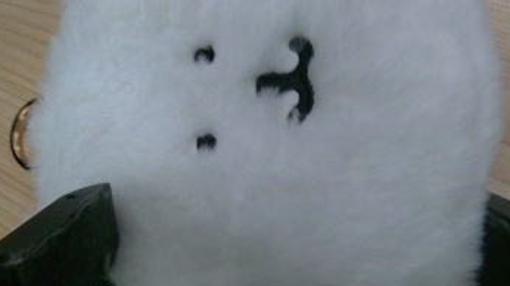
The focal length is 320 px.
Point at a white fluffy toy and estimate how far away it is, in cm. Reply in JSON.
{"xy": [283, 123], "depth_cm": 9.6}
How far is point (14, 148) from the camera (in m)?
0.13
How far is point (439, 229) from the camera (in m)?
0.08
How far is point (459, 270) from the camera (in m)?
0.08
